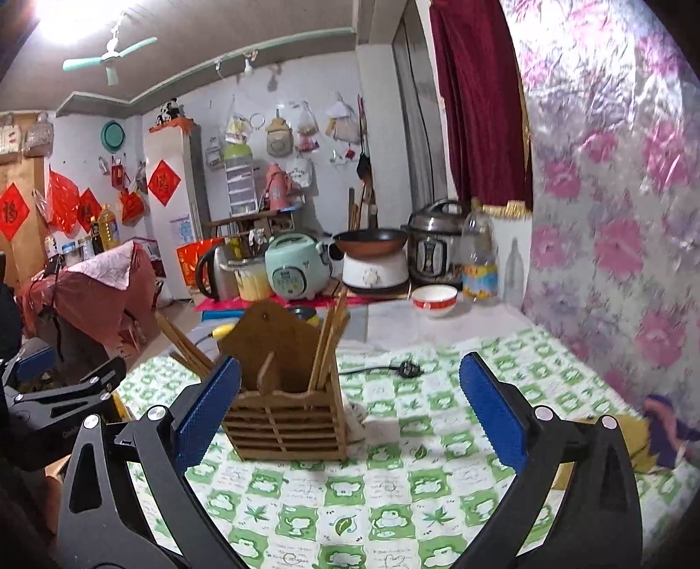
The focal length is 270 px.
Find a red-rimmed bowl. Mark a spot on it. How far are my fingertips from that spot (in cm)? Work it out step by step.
Where the fingertips would meet: pixel (352, 354), depth ≈ 12.9 cm
Red-rimmed bowl: pixel (433, 300), depth ≈ 63.8 cm
Forward = object depth - fingertip depth = 63.8 - 12.9 = 50.9 cm
Right of the fingertips ≈ 20.4 cm
Down from the fingertips ≈ 1.3 cm
Straight-line distance = sqrt(forward^2 + right^2 + down^2) = sqrt(50.9^2 + 20.4^2 + 1.3^2) = 54.9 cm
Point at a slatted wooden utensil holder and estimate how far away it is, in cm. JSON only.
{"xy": [285, 407], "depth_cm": 25.2}
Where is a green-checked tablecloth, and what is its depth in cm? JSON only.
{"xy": [394, 482], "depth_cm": 23.2}
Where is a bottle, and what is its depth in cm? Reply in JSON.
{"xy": [479, 258], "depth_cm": 67.0}
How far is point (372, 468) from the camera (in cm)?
25.5
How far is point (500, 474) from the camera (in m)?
0.203
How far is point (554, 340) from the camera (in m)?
0.420
